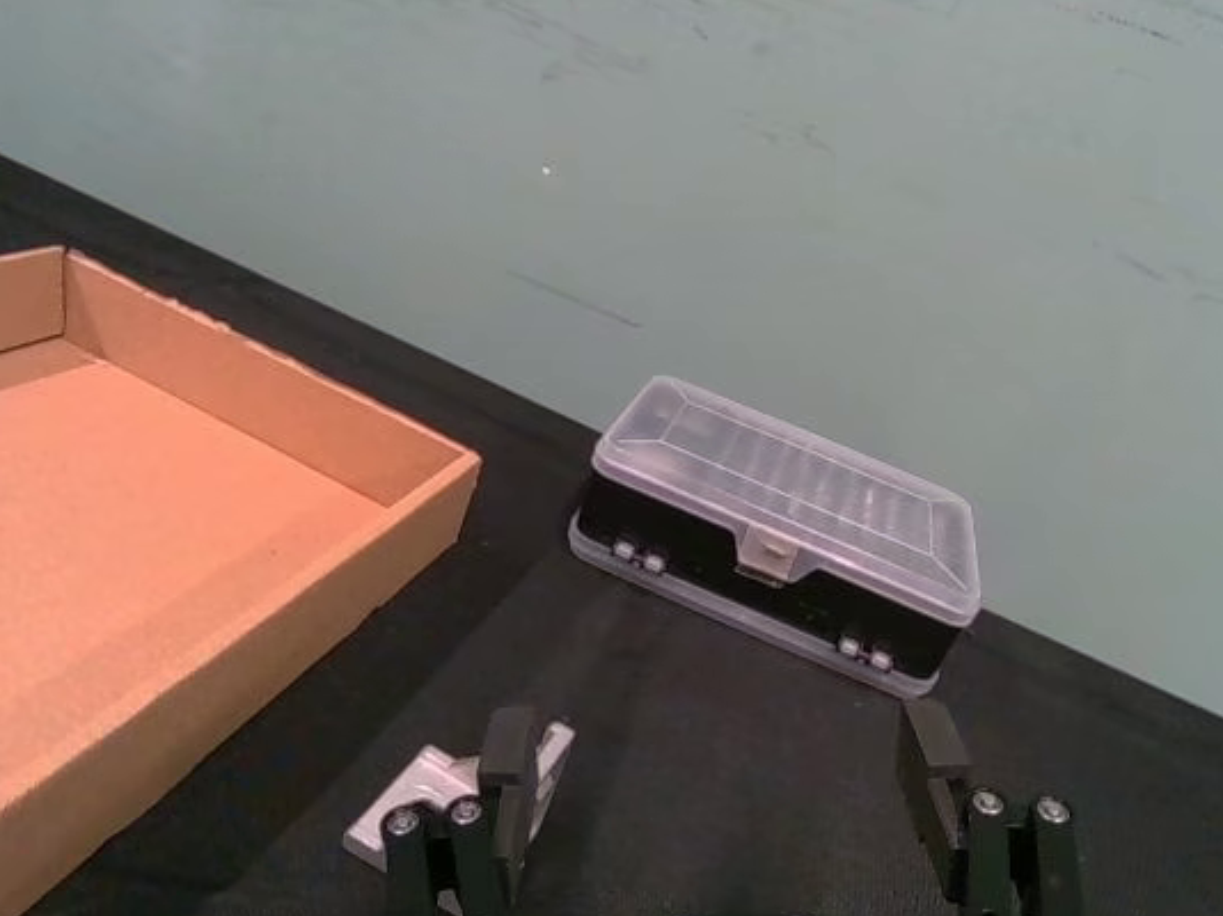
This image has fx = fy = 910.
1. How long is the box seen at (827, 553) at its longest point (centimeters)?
15.3
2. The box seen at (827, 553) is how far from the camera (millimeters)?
332
